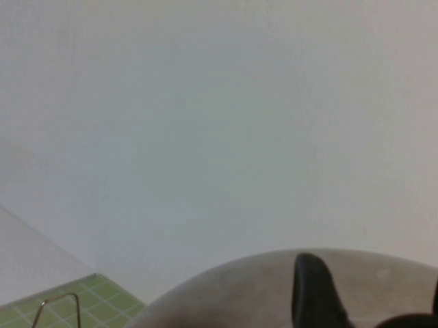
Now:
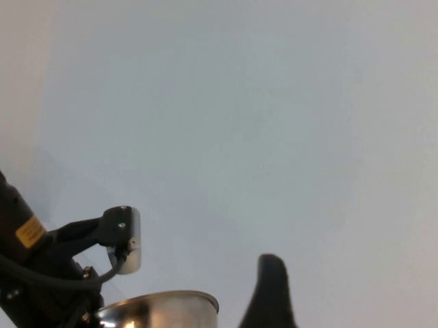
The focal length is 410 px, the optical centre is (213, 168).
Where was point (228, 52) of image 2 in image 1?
out of view
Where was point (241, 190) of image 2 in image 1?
[173, 117]
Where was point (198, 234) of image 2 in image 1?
[134, 173]
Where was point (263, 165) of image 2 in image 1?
[191, 85]
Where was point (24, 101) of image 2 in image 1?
out of view
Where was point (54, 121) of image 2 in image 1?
out of view
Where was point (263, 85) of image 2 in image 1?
out of view
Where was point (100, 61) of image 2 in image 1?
out of view
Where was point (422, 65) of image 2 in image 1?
out of view
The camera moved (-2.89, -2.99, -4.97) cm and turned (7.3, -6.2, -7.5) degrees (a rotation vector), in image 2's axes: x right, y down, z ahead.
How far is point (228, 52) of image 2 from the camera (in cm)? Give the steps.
Match in image 1: out of view, so can't triangulate
Depth by eye ≈ 55.6 cm
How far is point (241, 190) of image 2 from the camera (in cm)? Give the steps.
Match in image 1: (173, 117)
Lens distortion: small
With the camera's turn undone = (173, 117) rotated by (-7.3, 6.2, 7.5) degrees = (221, 168)
Disparity in y = 168 - 190 = -22 px
Pixels from centre = 168 - 168 = 0 px
Depth = (focal length · move down - pixels from centre · move ahead) / disparity = (410 · (-2.99) - 0 · (-4.97)) / (-22) = (-1225.9 - 0) / (-22) = -1225.9 / (-22) = 55.7 cm
